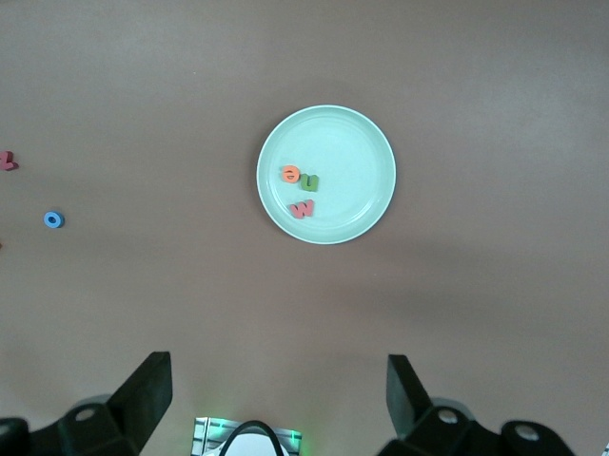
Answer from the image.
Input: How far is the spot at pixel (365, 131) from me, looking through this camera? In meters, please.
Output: approximately 0.523 m
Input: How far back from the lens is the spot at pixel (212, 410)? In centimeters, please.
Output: approximately 66.1 cm
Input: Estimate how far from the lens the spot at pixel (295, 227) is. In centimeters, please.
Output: approximately 55.6 cm
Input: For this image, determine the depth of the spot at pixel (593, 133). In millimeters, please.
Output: approximately 538 mm
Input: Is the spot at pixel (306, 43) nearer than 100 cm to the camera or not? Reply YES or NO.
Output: YES
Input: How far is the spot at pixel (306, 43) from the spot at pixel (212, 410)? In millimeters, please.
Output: approximately 629 mm
